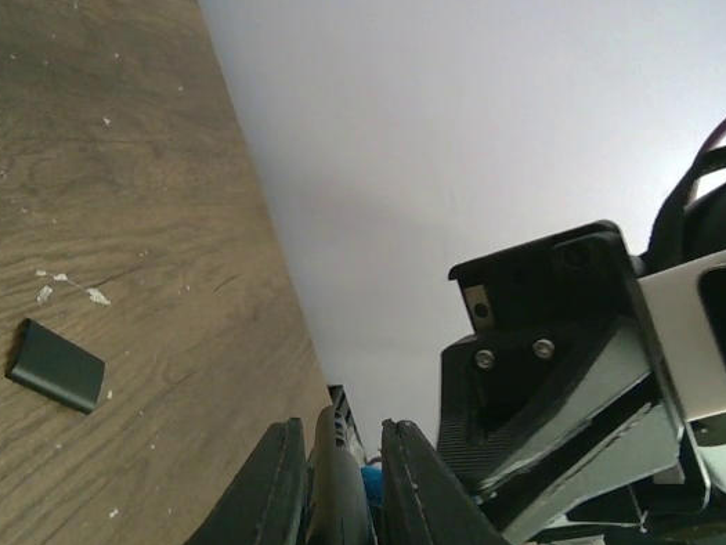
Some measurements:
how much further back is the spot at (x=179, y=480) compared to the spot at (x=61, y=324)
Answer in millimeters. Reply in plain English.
From the camera, the spot at (x=179, y=480) is more distant than the spot at (x=61, y=324) by 77 millimetres.
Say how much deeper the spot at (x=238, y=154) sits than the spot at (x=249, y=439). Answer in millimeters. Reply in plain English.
Compared with the spot at (x=249, y=439), the spot at (x=238, y=154) is farther from the lens by 179 millimetres.
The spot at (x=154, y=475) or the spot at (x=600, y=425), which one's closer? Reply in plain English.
The spot at (x=600, y=425) and the spot at (x=154, y=475) differ in depth, and the closer of them is the spot at (x=600, y=425).
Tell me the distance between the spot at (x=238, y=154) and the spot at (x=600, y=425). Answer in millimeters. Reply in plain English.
From the spot at (x=238, y=154) to the spot at (x=600, y=425) it is 656 millimetres.
